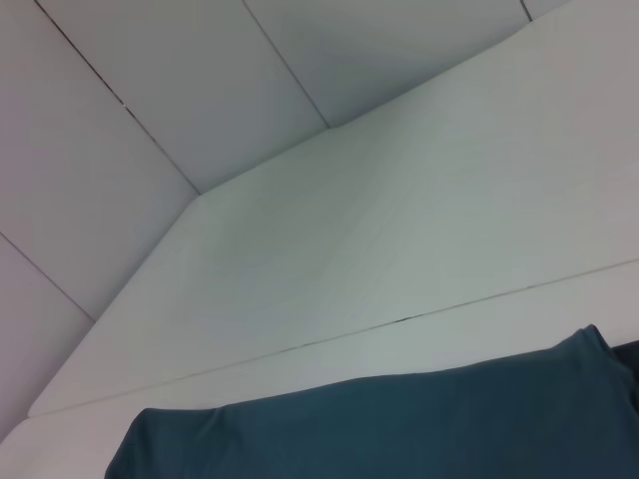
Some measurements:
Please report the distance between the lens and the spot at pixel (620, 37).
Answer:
Roughly 0.70 m.
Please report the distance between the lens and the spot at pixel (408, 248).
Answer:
Roughly 0.62 m.
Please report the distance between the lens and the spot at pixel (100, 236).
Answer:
Roughly 1.15 m.
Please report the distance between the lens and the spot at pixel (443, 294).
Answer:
Roughly 0.52 m.
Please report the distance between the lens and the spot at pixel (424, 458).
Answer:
Roughly 0.40 m.
